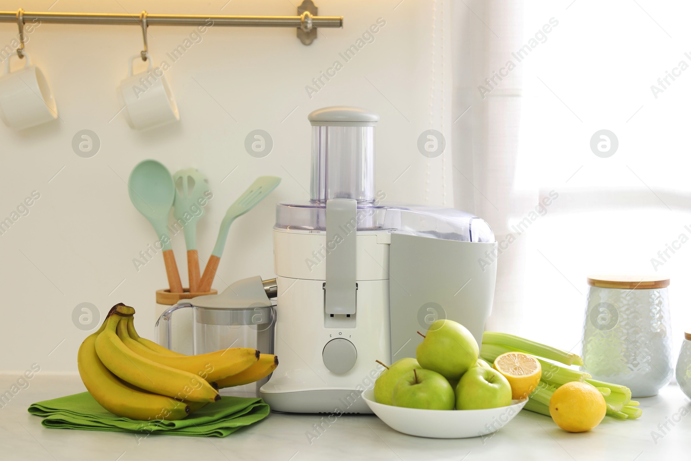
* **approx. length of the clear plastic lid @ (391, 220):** 0.27 meters.
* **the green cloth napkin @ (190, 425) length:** 0.29 meters.
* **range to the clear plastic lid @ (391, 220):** 1.18 meters.
